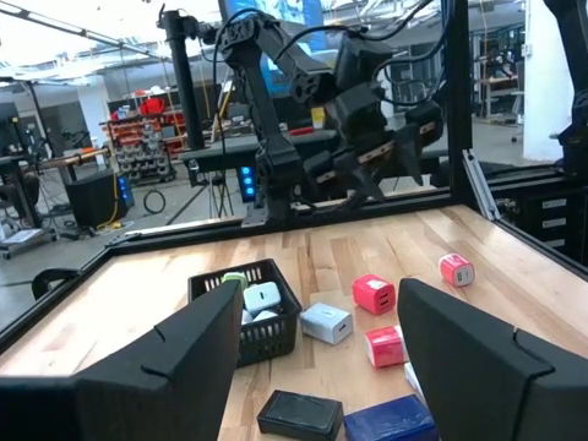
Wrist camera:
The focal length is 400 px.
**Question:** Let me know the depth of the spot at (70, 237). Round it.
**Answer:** 3.6 metres

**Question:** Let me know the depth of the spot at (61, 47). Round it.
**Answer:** 4.2 metres

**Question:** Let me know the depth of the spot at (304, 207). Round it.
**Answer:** 0.8 metres

